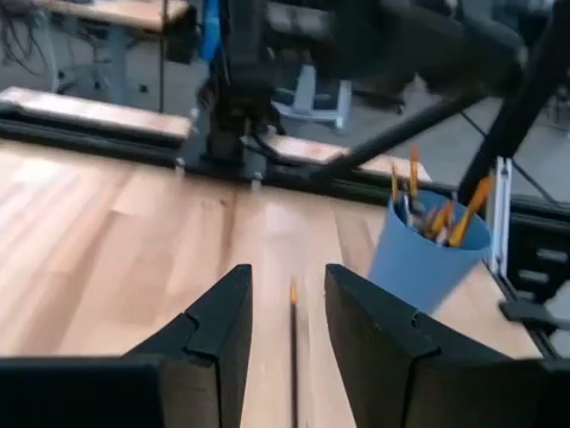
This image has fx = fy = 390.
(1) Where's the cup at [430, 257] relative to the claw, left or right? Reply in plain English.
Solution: Right!
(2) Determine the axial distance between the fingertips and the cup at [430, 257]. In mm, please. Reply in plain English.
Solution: The cup at [430, 257]: 169 mm.
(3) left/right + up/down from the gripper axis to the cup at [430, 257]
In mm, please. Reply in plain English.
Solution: Move 124 mm right and 74 mm down.
